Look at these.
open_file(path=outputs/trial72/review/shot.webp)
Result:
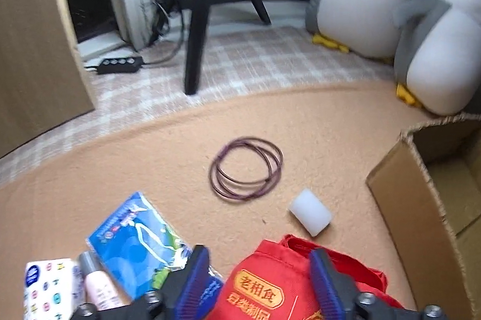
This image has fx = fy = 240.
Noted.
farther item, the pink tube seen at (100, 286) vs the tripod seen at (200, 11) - the tripod
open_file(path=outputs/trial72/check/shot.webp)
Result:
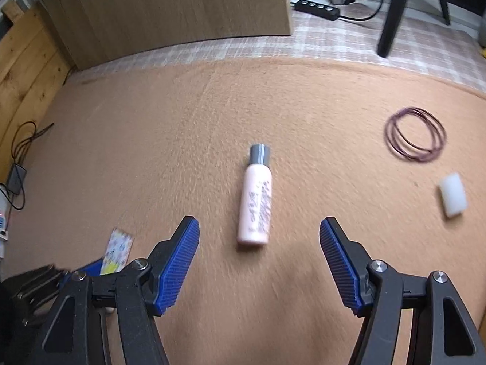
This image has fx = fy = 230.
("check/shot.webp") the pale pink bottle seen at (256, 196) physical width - 0.8 in
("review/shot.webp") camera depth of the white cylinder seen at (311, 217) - 6.4 in
